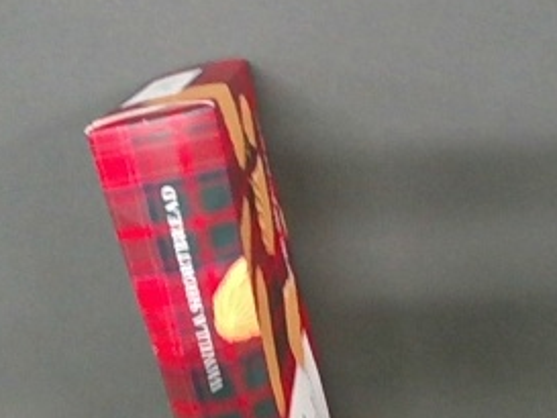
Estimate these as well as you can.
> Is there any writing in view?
Yes, white lettering
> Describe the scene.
A long, narrow red tartan box lies at a slight tilt, running off the bottom edge of the photo. It has white lettering reading "shortbread" and pictures of golden biscuits. The background is plain grey with soft, darker shadows on the right.
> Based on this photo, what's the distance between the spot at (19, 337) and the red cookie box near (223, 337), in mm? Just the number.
155
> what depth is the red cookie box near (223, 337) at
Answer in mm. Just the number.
255
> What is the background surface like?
A plain grey surface
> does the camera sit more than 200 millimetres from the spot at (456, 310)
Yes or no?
Yes.
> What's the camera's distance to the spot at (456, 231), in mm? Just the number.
349
